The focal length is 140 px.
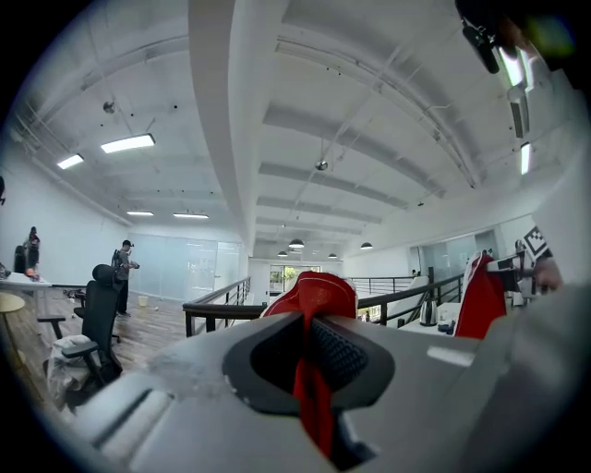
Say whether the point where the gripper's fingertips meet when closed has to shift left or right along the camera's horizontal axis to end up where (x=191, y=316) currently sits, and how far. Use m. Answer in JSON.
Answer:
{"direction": "left", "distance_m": 0.679}

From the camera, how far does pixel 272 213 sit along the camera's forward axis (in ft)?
17.461

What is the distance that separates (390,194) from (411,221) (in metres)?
1.535

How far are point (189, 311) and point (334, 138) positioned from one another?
2.410m

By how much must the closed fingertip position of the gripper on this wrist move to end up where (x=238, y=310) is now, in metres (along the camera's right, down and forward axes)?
(-0.383, 0.368, 0.652)

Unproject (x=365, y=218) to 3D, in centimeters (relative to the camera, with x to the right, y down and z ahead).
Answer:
(279.3, -101.0, 565.5)

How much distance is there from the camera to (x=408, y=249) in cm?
471.8

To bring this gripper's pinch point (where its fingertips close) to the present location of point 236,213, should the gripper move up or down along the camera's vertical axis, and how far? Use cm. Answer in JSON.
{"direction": "up", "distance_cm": 50.9}

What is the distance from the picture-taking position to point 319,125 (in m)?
2.004

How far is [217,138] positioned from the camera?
802 millimetres

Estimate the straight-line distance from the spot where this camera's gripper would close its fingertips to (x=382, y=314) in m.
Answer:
1.399

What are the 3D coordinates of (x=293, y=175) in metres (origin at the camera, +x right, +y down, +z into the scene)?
(-0.178, -1.693, 3.327)

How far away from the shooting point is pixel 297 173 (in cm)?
334.7

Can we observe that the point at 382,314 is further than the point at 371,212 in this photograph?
No

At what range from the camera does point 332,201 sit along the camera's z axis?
477.3 centimetres

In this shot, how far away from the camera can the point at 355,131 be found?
2034 mm

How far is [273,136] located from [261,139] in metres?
0.268

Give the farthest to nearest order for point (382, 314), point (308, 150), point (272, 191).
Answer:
point (272, 191) → point (308, 150) → point (382, 314)

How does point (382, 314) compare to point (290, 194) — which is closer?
point (382, 314)

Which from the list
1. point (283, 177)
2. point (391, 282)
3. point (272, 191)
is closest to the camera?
point (283, 177)

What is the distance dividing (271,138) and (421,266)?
7.131 m

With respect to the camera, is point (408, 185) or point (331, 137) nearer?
point (331, 137)

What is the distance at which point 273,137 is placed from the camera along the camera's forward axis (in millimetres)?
2319

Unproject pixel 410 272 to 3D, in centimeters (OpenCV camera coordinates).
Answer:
(441.5, 121.0, 469.4)

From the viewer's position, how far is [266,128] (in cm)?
211.2

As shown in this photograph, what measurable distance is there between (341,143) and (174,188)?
16.675 ft

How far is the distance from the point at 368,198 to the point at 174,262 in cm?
706.8
